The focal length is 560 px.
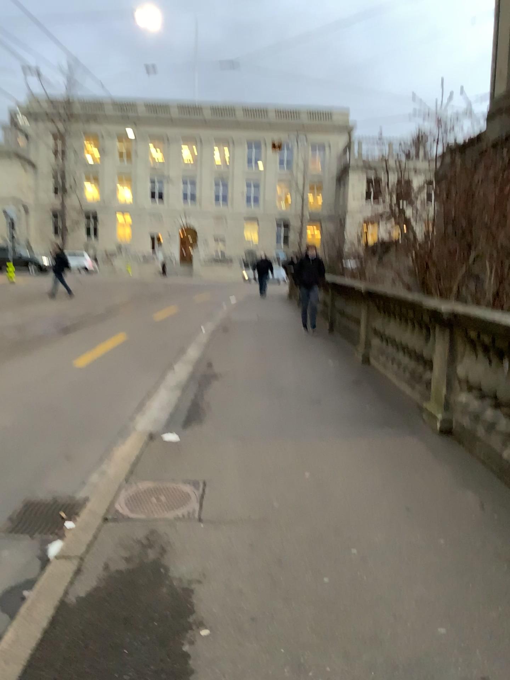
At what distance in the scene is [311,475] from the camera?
385cm

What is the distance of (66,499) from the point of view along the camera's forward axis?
146 inches

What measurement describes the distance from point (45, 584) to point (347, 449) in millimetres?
2527

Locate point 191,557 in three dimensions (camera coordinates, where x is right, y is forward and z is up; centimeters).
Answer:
(-31, 278, -112)

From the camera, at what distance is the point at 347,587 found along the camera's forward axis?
2545mm

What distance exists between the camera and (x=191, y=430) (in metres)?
4.83

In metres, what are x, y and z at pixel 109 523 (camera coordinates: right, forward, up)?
(-0.81, 3.14, -1.07)

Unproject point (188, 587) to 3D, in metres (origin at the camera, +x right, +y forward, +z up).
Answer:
(-0.29, 2.53, -1.15)

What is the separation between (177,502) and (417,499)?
57.7 inches

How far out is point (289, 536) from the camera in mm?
3000

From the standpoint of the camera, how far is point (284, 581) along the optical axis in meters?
2.58

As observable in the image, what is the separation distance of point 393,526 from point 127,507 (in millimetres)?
1537

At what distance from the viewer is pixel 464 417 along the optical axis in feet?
14.9

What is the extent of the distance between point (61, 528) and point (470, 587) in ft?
7.24

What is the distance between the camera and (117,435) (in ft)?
16.3

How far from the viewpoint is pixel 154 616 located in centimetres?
232

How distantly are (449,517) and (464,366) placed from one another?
169 centimetres
